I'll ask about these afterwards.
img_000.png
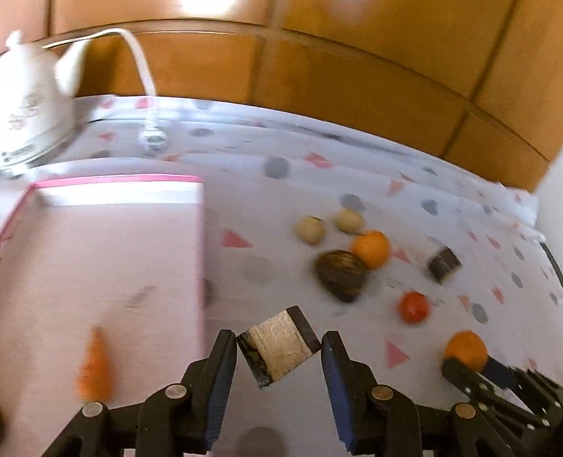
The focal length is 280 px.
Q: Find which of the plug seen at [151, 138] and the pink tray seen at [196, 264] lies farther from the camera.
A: The plug
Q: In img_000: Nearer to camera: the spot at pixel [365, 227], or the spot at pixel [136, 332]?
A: The spot at pixel [136, 332]
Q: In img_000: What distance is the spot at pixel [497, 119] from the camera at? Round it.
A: About 43 cm
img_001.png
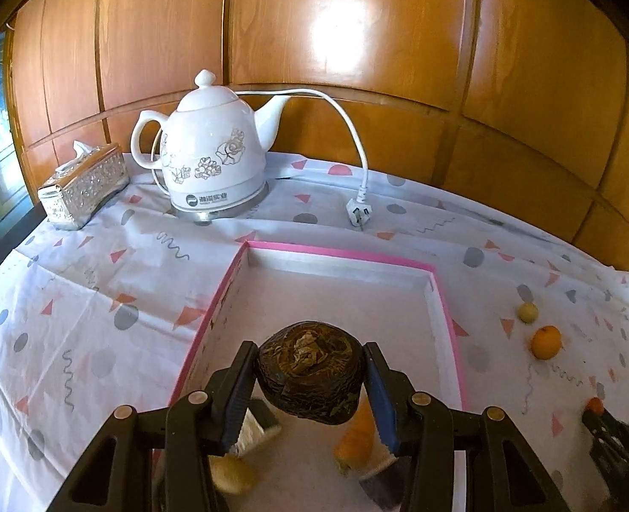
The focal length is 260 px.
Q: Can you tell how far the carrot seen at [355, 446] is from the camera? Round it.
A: About 12 cm
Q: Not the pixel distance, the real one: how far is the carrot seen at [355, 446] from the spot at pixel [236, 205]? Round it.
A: About 30 cm
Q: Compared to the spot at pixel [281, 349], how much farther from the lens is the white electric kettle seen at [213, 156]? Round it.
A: About 17 cm
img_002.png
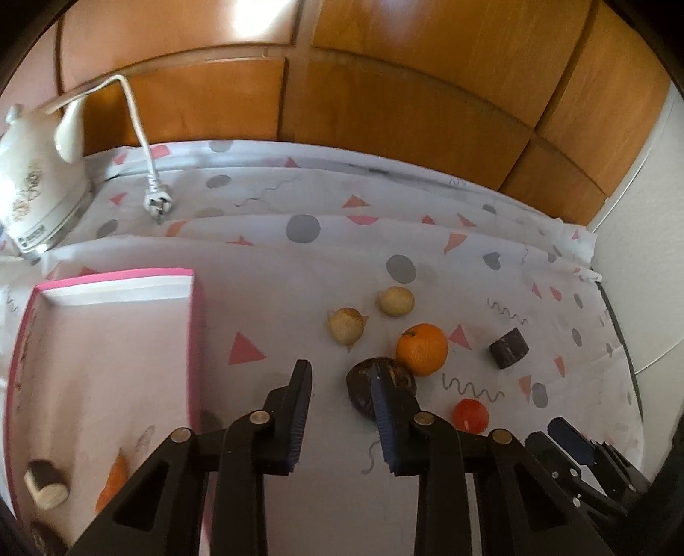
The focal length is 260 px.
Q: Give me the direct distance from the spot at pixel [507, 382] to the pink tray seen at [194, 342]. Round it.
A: About 26 cm
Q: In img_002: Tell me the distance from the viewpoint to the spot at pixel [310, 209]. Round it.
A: About 26 cm
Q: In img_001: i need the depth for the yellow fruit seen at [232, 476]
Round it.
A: About 10 cm
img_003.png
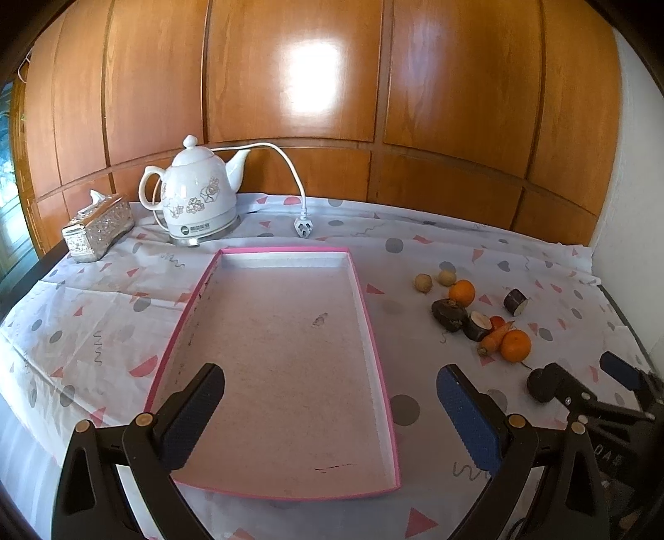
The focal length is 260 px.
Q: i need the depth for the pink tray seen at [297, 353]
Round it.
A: About 24 cm
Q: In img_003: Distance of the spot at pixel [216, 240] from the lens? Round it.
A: About 40 cm
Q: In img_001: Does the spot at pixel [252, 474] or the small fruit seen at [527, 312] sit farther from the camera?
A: The small fruit seen at [527, 312]
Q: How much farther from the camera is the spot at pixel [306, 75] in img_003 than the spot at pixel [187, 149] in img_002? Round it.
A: 12 cm
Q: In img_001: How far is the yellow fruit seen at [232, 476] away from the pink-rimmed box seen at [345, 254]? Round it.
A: About 20 cm
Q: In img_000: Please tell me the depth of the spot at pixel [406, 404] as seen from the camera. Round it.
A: About 6 cm
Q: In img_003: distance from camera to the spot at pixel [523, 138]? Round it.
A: About 38 cm
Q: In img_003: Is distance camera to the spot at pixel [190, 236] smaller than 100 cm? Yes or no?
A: Yes
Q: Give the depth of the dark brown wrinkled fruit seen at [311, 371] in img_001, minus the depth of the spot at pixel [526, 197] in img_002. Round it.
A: -30 cm
